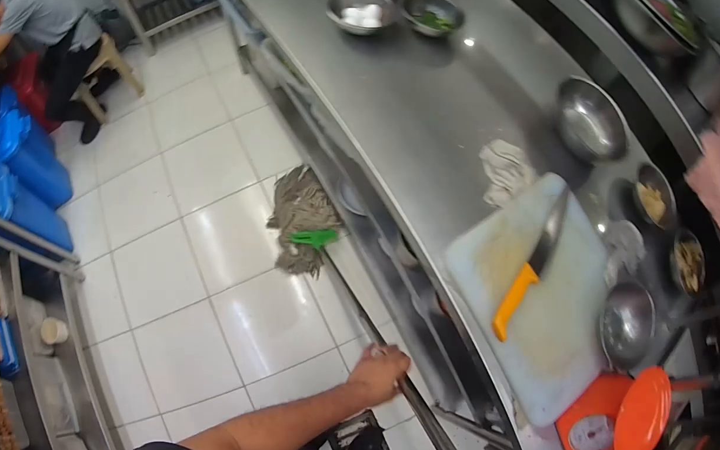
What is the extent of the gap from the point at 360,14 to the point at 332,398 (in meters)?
0.841

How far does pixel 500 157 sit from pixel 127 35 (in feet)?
7.870

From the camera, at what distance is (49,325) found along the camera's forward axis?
1019mm

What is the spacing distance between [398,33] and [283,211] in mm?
930

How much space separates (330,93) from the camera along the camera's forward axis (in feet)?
2.477

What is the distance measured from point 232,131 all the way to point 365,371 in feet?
4.738

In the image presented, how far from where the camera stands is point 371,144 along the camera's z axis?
711mm

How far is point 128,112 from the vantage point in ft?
5.482

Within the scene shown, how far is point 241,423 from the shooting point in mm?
400

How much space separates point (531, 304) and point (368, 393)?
1.049 feet

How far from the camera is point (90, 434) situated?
3.091 feet

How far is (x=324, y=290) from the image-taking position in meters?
1.450

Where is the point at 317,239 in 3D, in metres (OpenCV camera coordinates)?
(-0.163, 0.056, 1.400)

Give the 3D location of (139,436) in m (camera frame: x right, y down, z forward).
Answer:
(-0.880, 0.925, 1.131)

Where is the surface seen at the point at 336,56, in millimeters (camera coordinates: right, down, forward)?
(-41, -407, 811)

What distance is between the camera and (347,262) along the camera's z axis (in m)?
1.475

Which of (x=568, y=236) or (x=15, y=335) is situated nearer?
(x=568, y=236)

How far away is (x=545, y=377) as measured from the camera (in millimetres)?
548

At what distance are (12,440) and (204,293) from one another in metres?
0.985

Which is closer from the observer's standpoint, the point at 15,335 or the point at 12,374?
the point at 12,374
